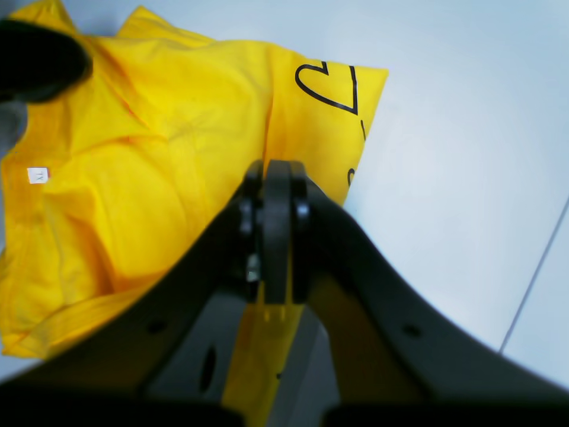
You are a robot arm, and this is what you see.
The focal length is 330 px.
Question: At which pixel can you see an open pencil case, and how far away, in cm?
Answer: There isn't an open pencil case in this view.

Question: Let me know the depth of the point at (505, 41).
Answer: Somewhere near 21.5 cm.

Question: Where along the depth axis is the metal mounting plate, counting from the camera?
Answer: I can't spot any metal mounting plate.

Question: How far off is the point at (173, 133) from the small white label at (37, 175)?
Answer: Estimated: 9.4 cm.

